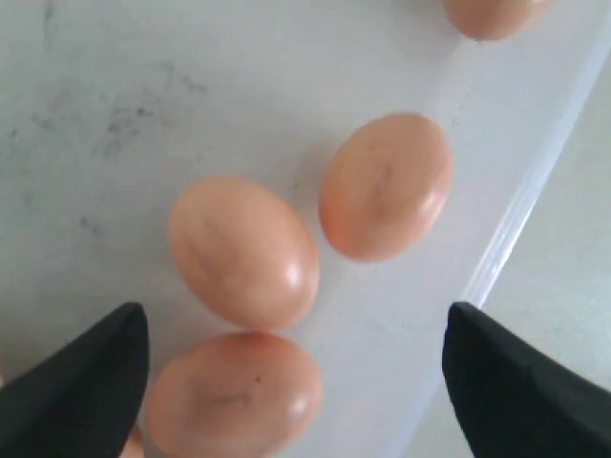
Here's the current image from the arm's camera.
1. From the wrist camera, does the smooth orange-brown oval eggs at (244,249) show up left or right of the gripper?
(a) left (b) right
a
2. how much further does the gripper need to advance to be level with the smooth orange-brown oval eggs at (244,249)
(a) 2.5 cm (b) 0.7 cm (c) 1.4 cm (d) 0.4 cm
a
